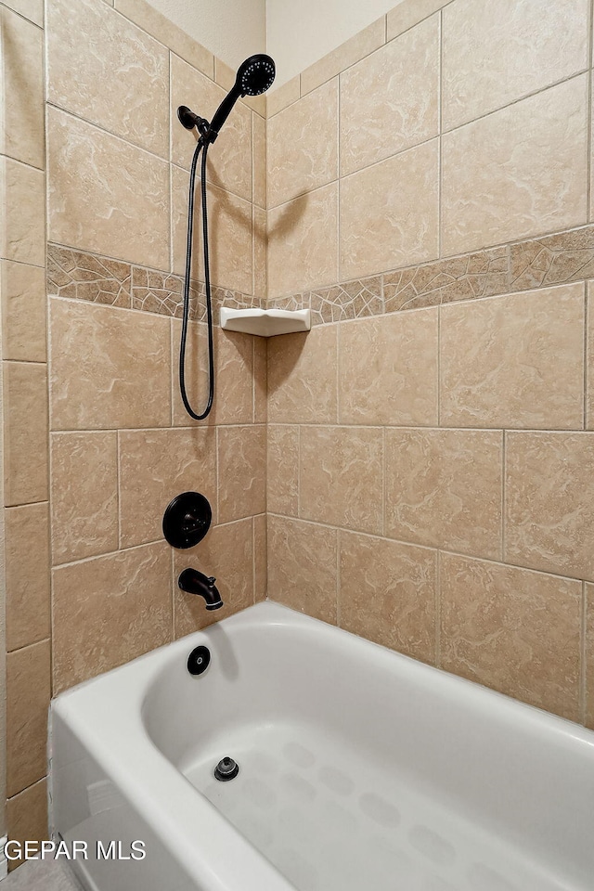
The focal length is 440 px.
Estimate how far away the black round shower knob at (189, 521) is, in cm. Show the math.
Endpoints: (186, 491), (186, 549)
Physical size ≈ 16.9 cm
Apparent size = 549 − 491 = 58 px
Distance from the camera = focal length × physical size / apparent size = 440 × 16.9 / 58 = 128.2 cm
